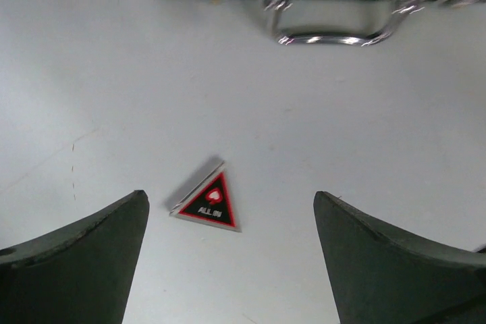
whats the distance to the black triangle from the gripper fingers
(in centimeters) Roughly 12.4 cm
